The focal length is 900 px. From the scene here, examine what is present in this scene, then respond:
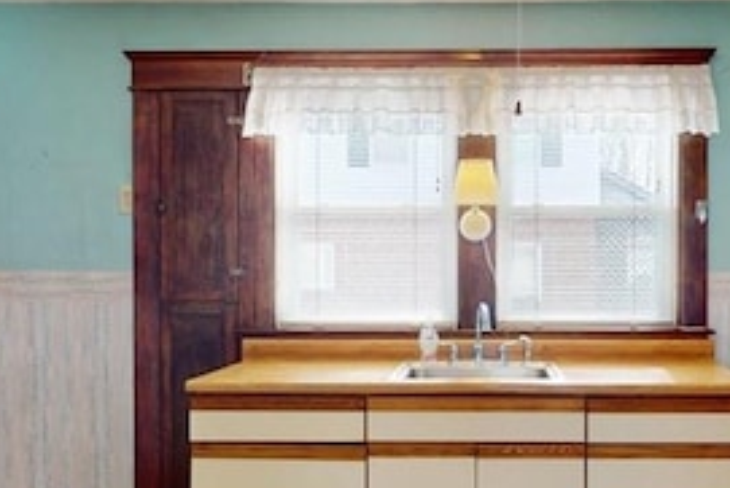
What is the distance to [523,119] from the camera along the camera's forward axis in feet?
12.7

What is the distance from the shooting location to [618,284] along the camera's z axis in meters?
3.84

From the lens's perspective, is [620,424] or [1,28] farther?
[1,28]

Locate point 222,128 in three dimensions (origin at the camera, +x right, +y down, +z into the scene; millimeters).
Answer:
(-605, -501, 4059)

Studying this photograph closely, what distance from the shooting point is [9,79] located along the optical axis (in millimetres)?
4221

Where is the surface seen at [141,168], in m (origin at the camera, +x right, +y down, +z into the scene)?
(-0.96, -0.32, 4.10)

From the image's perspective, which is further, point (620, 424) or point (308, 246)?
point (308, 246)

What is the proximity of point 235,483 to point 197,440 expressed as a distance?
0.20 m

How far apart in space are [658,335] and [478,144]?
3.74ft

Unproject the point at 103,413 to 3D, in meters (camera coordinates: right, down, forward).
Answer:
(-1.12, 0.75, 4.09)

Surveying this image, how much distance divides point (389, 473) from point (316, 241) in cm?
122

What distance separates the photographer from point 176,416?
4.04 metres

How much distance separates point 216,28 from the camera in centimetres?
408

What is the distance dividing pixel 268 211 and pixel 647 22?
1849 millimetres

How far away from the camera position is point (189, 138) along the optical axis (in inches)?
161

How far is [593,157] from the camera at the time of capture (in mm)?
3856

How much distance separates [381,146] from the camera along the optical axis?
3986 mm

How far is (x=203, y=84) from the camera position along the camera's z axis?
4058mm

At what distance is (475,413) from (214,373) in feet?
3.74

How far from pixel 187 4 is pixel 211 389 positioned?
180cm

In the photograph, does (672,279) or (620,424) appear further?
(672,279)
